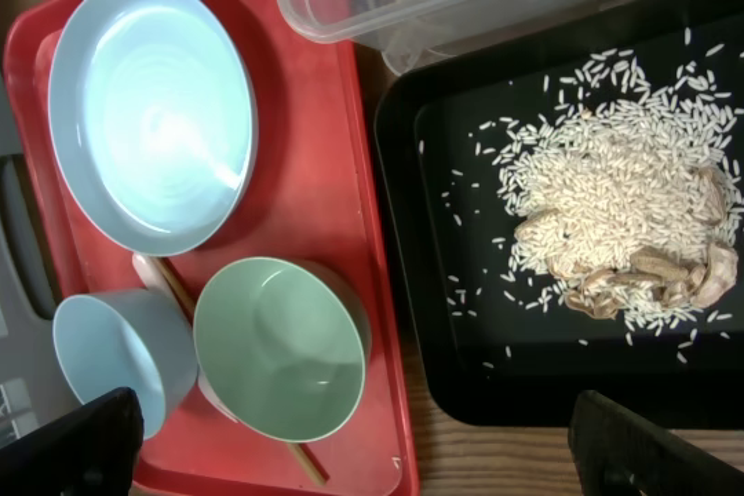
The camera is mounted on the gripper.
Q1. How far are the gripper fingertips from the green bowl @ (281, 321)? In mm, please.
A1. 228 mm

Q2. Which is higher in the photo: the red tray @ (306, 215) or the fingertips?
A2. The red tray @ (306, 215)

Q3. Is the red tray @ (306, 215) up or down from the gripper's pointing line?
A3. Down

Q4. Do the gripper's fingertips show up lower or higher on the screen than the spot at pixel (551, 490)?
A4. Higher

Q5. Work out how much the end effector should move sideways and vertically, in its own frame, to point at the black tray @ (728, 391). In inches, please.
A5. Right by 7.1 in, then down by 3.2 in

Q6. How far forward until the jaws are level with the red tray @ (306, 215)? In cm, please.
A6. 20.5 cm

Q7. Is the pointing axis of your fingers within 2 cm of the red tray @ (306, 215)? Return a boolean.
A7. False

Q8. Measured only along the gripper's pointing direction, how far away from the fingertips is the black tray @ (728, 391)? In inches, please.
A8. 3.8 in

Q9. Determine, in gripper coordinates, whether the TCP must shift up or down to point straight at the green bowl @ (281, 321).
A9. Down

